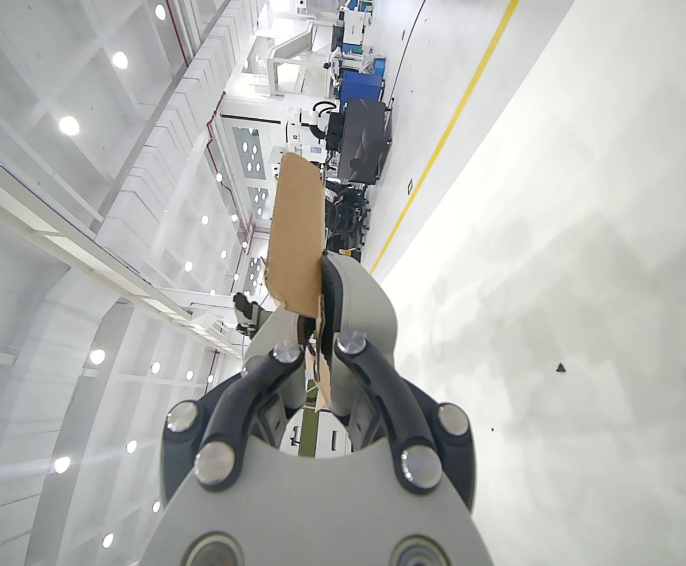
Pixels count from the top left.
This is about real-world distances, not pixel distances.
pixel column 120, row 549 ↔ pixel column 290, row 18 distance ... 1131 cm
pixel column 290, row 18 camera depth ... 597 cm
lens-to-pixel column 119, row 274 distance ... 383 cm
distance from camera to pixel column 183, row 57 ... 489 cm
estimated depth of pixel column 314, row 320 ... 11 cm
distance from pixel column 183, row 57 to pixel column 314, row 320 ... 732 cm
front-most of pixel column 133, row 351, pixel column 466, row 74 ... pixel column 466, row 74
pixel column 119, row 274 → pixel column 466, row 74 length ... 483 cm
